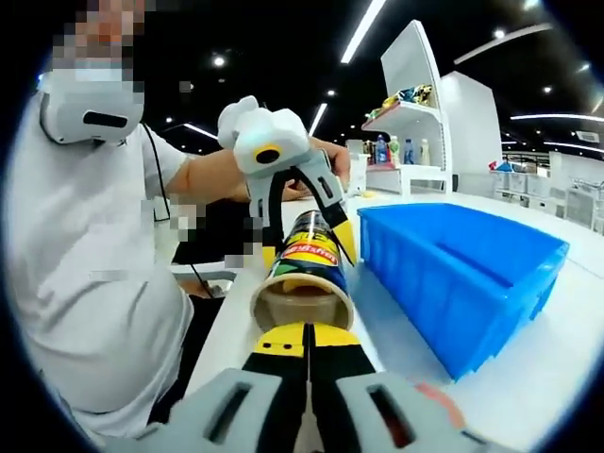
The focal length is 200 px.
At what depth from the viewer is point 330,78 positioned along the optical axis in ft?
9.880

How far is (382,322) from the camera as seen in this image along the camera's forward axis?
0.151m

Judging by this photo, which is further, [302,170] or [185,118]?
[185,118]

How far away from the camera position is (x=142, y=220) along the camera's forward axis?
203 millimetres

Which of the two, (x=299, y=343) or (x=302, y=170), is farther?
(x=302, y=170)

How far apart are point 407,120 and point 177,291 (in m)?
1.422

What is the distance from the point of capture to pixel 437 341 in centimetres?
10.0

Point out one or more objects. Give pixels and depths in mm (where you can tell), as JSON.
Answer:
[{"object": "white shirt", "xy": [85, 284]}, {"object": "blue box", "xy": [453, 274], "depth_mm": 87}]

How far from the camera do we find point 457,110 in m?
1.861

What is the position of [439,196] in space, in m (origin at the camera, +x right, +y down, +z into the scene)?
(0.665, -0.158, 0.878)

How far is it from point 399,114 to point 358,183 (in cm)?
53.4

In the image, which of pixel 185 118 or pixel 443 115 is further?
pixel 185 118

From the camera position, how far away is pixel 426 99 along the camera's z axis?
2.953ft

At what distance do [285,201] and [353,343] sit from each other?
94.6cm

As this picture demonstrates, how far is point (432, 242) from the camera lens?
0.276m

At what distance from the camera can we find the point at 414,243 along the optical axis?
12.7 centimetres

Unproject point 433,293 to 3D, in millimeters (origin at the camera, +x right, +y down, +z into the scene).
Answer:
(81, 45, 109)

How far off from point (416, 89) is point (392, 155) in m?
0.500
